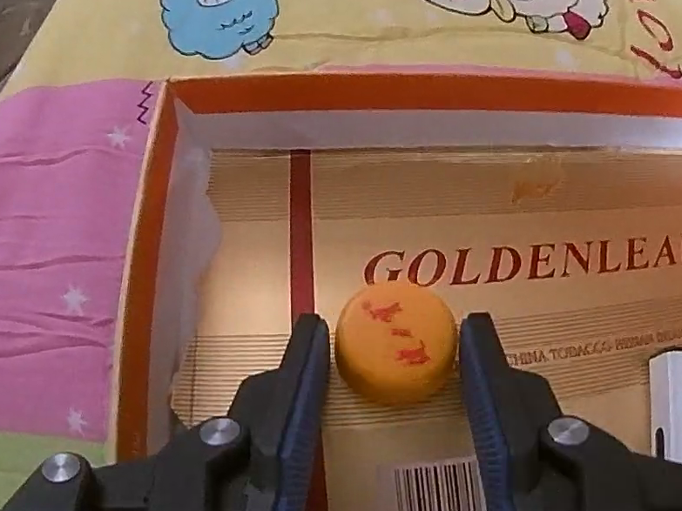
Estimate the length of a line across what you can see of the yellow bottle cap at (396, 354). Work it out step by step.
Physical span ≈ 3.0 cm
Opposite edges: (396, 280), (396, 406)
Apparent span = 406 − 280 = 126 px
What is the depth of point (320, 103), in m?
0.149
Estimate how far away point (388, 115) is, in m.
0.156
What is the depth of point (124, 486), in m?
0.067
